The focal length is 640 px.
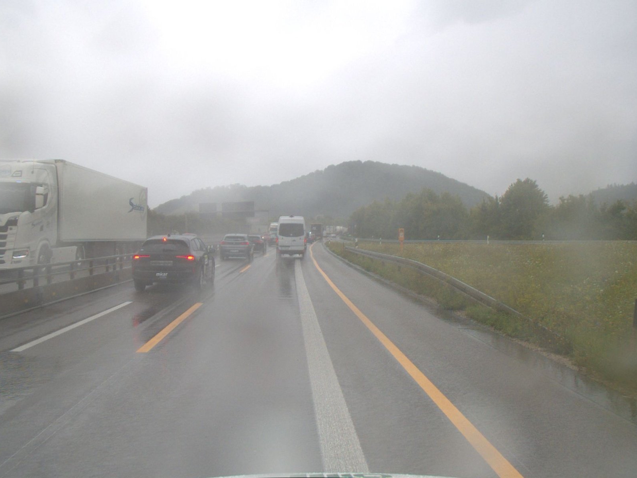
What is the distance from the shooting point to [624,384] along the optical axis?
23.1ft

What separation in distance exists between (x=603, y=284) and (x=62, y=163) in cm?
1918

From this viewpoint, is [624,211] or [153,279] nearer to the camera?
[153,279]

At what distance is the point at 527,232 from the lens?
233ft

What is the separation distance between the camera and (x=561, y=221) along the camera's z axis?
215 feet

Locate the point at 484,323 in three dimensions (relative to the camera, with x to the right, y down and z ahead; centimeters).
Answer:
(308, 150, 1202)

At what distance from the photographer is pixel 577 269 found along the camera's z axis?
76.6 ft

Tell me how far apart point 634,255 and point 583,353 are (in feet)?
78.3

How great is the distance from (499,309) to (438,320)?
1.12 meters

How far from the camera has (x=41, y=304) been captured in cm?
1285

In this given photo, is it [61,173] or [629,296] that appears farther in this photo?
[61,173]

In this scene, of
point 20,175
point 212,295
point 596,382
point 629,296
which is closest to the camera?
point 596,382

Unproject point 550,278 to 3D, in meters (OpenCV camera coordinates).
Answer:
(8.06, 1.31, 22.49)

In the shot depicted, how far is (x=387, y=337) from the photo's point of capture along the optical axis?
9.63 metres

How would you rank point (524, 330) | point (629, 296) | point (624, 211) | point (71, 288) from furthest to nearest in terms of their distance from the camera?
point (624, 211) > point (629, 296) > point (71, 288) > point (524, 330)

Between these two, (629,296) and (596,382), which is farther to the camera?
(629,296)

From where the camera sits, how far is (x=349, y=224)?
55.4 meters

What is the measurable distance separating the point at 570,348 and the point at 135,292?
10753mm

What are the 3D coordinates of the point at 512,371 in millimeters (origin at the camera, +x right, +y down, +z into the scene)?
(2198, 1428, 7334)

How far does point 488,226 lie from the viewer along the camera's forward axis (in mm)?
77852

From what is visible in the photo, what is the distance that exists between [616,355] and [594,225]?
57.9m

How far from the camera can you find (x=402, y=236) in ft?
152

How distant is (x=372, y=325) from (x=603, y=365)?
387cm
